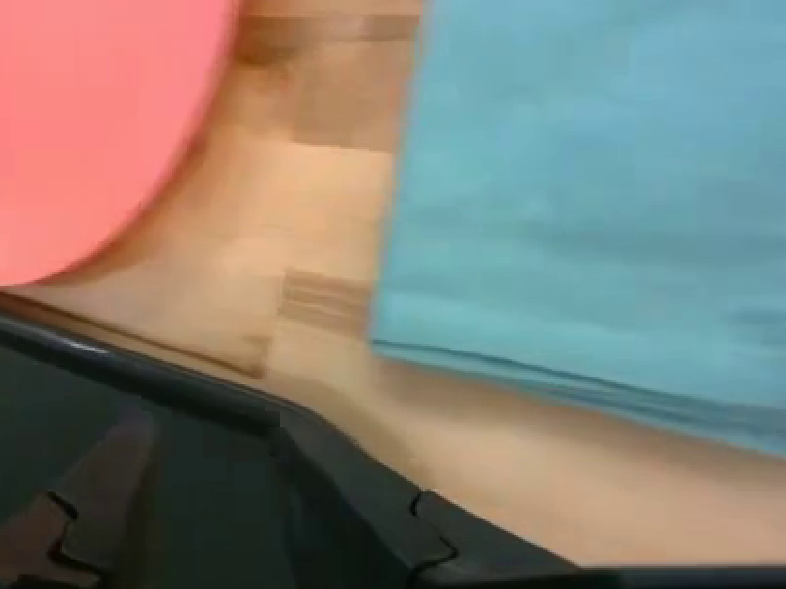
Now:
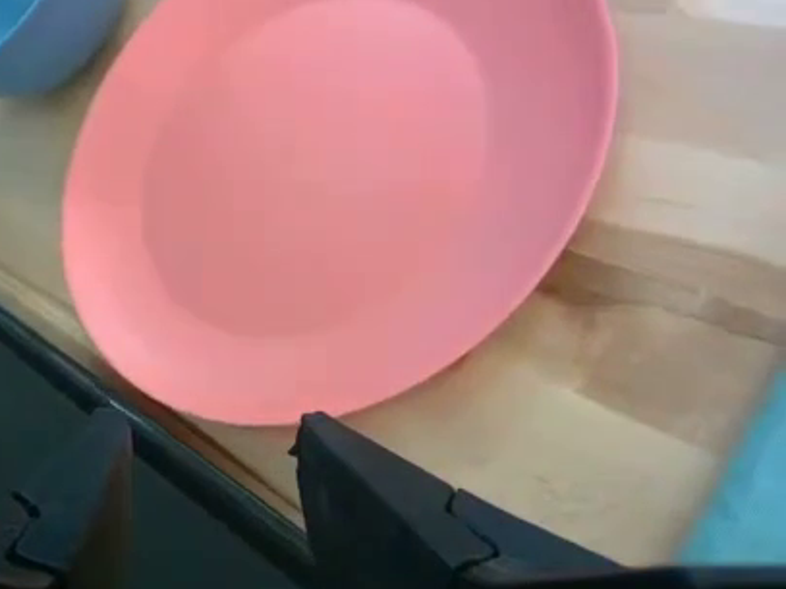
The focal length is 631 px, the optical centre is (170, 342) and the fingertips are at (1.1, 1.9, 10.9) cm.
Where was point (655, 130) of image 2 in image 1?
out of view
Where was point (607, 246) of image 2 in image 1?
[279, 2]
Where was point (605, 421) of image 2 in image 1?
[317, 157]
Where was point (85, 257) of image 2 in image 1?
out of view
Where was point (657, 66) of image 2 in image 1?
out of view
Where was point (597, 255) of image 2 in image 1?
[273, 13]
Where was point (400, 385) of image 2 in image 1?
[151, 189]
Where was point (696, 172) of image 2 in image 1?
out of view
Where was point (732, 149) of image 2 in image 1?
out of view
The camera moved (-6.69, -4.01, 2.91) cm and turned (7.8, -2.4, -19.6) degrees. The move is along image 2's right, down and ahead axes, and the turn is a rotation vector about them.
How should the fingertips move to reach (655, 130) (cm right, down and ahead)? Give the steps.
Match in image 1: out of view, so can't triangulate
Depth ≈ 21.6 cm
Right of the camera ≈ 16.9 cm
Down from the camera ≈ -7.4 cm
Offset = (right, down, depth) − fingertips = (16.9, -7.4, 21.6) − (1.1, 1.9, 10.9) = (15.8, -9.3, 10.7) cm
Would closing now pinch that exact spot? no
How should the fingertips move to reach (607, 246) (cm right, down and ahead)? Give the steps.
Match in image 1: (279, 2)
Lens distortion: small
Without the rotation = (279, 2) rotated by (-7.8, 2.4, 19.6) degrees = (388, 158)
Disparity in x = 388 − 607 = -219 px
Pixels from centre = 388 − 170 = 218 px
Depth = (focal length × move right − pixels from centre × move ahead) / disparity = (631 × (-6.69) − 218 × 2.91) / (-219) = (-4221.39 − 634.38) / (-219) = -4855.77 / (-219) = 22.2 cm
Right of the camera ≈ 15.6 cm
Down from the camera ≈ -3.4 cm
Offset = (right, down, depth) − fingertips = (15.6, -3.4, 22.2) − (1.1, 1.9, 10.9) = (14.5, -5.3, 11.3) cm
Would closing now pinch that exact spot? no
